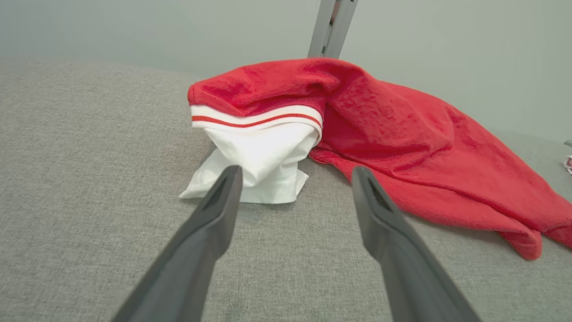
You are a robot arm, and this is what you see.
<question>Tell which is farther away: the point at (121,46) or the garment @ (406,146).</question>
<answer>the point at (121,46)</answer>
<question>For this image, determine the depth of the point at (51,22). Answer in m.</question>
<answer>0.556 metres</answer>
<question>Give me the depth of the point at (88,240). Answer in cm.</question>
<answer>16.8 centimetres</answer>
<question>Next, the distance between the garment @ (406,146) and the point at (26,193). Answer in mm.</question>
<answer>295 millimetres</answer>
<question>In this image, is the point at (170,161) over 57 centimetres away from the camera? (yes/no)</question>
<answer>no</answer>
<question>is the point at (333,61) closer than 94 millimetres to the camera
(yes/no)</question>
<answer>no</answer>
